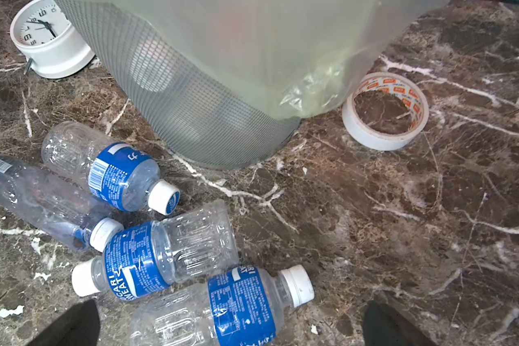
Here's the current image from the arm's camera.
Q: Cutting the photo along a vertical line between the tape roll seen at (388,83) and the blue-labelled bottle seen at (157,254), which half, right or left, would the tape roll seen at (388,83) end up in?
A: right
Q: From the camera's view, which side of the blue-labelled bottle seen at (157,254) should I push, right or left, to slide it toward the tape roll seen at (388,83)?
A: left
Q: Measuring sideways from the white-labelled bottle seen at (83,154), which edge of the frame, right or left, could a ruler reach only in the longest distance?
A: right
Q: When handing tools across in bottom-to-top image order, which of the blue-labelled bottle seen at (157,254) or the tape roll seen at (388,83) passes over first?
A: the blue-labelled bottle
